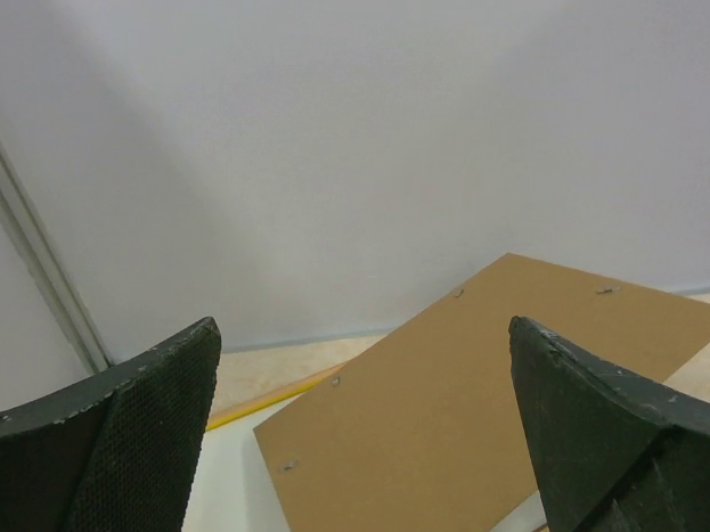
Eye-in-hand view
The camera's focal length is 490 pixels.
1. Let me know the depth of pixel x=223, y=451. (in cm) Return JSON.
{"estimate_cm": 62.9}
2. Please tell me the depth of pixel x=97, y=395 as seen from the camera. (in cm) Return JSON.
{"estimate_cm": 8.8}
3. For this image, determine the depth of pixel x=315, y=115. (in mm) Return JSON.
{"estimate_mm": 617}
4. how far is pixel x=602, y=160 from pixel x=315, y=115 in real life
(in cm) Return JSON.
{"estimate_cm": 40.5}
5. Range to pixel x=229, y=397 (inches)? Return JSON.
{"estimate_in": 27.8}
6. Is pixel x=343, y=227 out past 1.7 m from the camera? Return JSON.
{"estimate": false}
